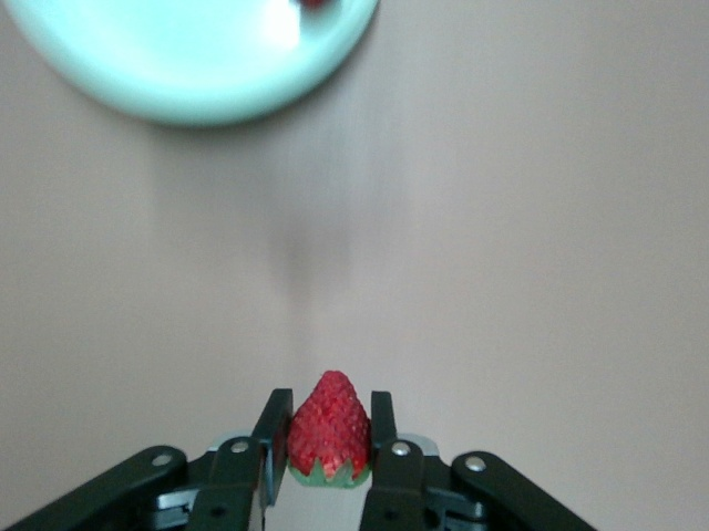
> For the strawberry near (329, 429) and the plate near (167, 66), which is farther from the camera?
plate
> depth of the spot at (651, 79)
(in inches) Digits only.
10.3
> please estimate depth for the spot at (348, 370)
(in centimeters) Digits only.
25.4
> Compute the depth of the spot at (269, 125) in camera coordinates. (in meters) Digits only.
0.244
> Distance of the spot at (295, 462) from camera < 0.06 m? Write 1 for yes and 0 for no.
0
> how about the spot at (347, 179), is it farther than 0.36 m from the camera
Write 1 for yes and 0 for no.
0
